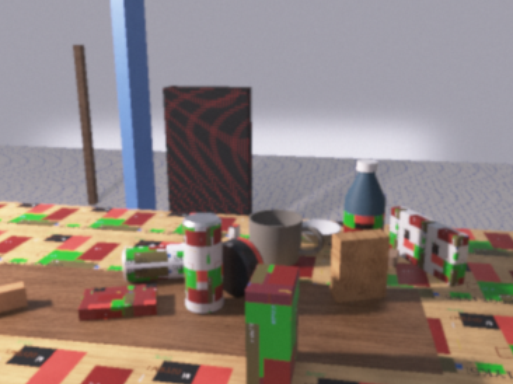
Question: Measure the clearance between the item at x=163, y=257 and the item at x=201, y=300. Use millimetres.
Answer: 55

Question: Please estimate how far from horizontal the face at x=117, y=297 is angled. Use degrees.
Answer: 0

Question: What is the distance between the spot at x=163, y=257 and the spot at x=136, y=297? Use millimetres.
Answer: 92

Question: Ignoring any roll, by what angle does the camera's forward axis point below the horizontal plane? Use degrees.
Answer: 16

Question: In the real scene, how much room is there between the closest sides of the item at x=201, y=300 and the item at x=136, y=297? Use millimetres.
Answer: 40

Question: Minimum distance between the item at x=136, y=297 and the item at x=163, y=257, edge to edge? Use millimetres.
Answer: 32

